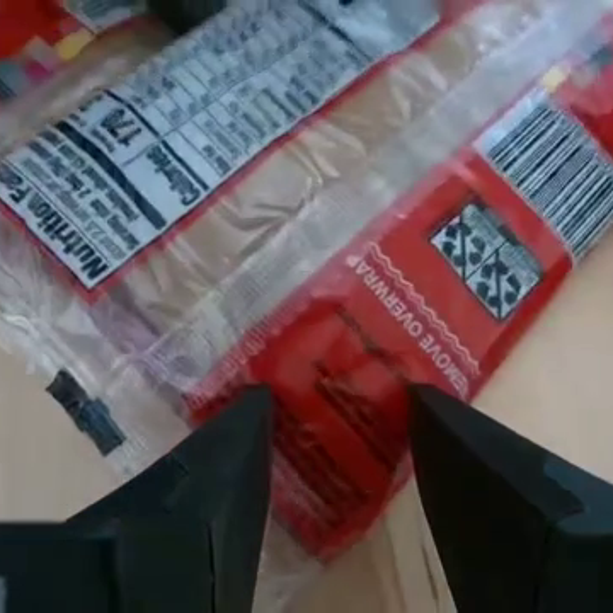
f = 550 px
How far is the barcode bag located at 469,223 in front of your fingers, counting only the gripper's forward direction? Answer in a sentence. The approach depth from the fingertips to the barcode bag located at 469,223 is about 0.034 m.
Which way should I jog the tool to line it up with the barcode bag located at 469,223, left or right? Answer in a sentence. Aligning the TCP with the barcode bag located at 469,223 requires a shift to the right.
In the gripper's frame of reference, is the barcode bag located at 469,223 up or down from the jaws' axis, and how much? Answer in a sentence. The TCP, moving up or down in the gripper frame to center on the barcode bag located at 469,223, needs to go 0.029 m up.
